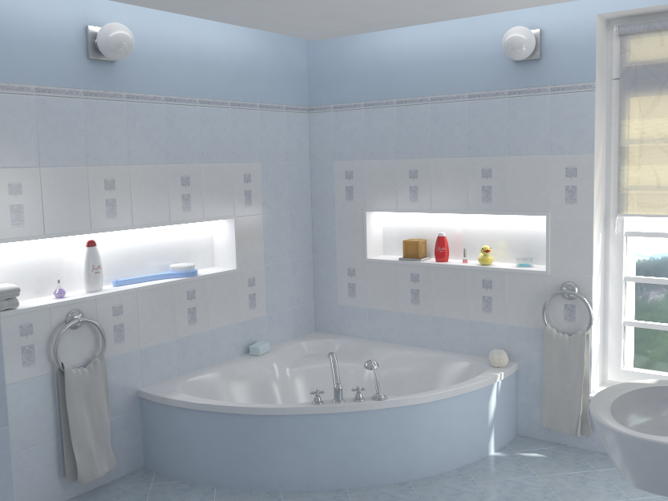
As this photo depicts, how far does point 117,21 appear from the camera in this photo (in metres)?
3.70

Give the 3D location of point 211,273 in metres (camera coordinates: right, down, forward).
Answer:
(-0.74, 0.14, 4.30)

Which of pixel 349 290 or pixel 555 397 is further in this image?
pixel 349 290

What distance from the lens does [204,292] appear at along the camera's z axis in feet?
14.0

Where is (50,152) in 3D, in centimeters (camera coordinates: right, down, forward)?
(-136, -47, 344)

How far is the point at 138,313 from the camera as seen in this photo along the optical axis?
12.8 feet

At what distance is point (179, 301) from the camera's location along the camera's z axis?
4.12 m

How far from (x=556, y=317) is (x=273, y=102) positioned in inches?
88.2

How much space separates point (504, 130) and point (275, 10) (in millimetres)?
1500

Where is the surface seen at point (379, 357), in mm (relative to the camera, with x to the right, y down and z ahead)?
(294, 686, 4577)

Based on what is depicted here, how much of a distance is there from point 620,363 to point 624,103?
1465 mm

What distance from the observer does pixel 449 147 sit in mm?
4320

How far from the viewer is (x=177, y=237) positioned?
14.2ft

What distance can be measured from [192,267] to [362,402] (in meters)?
1.34

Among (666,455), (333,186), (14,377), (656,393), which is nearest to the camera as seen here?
(666,455)

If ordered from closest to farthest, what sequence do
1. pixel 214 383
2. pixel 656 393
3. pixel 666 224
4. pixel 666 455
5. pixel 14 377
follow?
1. pixel 666 455
2. pixel 656 393
3. pixel 14 377
4. pixel 666 224
5. pixel 214 383

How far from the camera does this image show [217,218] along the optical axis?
4.32m

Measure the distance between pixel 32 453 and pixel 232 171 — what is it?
75.6 inches

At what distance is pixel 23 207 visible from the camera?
3.35 meters

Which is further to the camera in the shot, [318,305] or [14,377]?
[318,305]

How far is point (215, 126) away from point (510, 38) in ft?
5.81

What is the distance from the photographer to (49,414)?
138 inches
